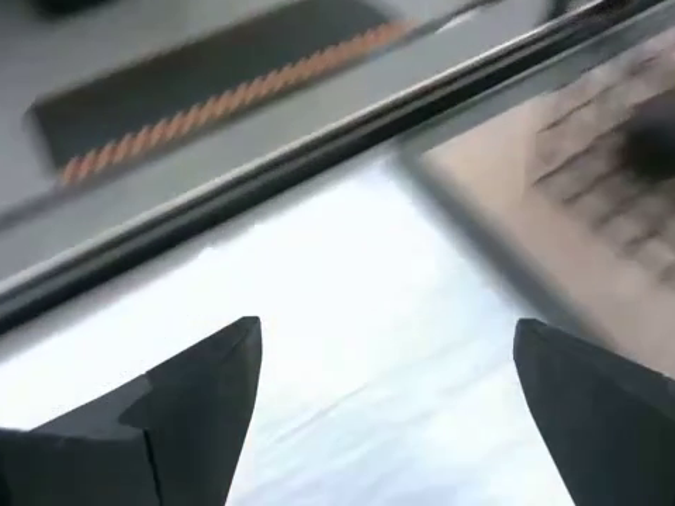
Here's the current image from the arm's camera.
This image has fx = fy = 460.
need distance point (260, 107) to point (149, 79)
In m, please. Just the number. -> 0.47
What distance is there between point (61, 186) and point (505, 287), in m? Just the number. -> 1.52
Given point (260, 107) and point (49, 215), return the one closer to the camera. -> point (49, 215)
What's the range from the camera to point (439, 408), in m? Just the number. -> 0.25
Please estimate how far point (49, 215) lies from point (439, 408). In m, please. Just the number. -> 1.46
